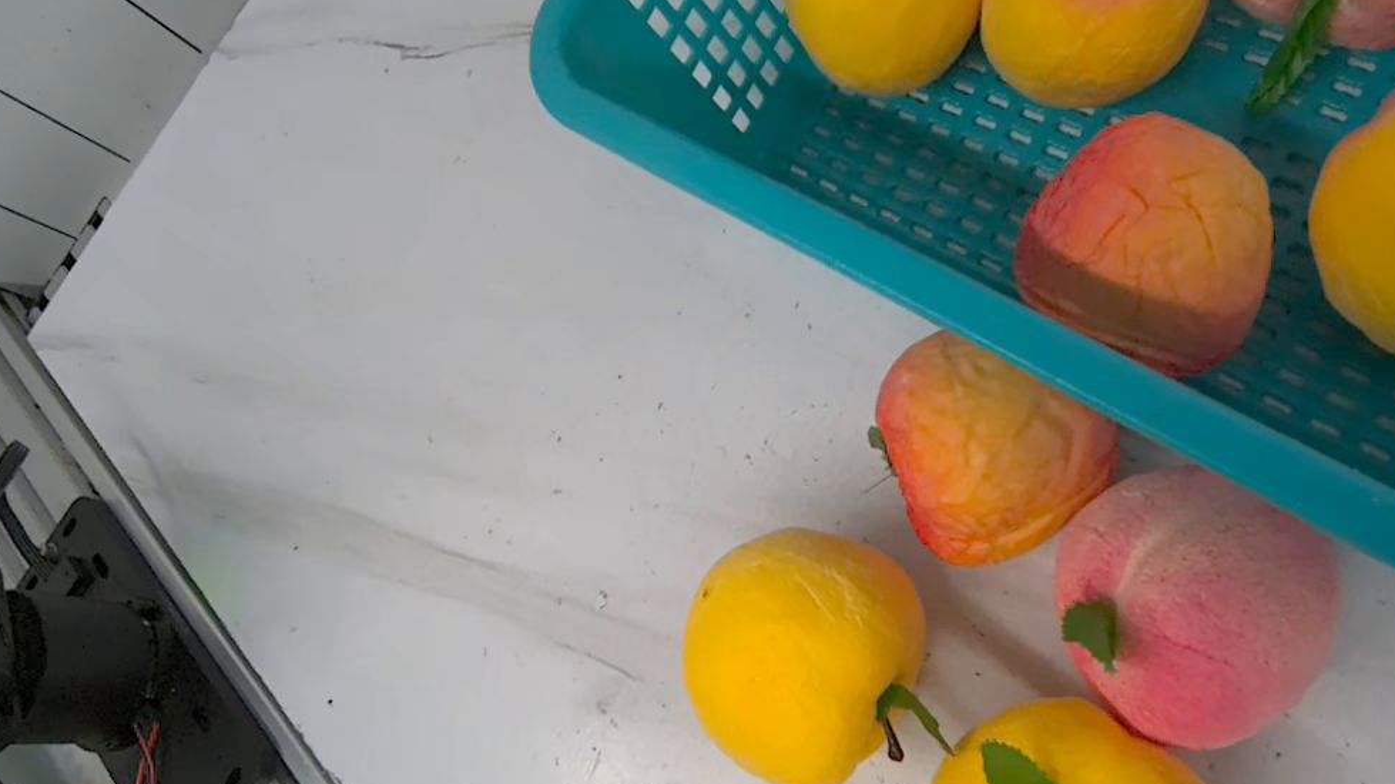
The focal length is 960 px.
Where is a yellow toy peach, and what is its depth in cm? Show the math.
Position in the image: (1147, 240)
Endpoints: (1048, 185), (1264, 289)
Span in the image = √((1264 − 1048)² + (289 − 185)²) = 240 px
Physical span ≈ 6.8 cm
Depth = focal length × physical span / span in the image = 960 × 6.8 / 240 = 27.2 cm
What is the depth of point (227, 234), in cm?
52.2
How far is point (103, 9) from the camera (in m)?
0.582
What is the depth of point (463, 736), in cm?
39.6
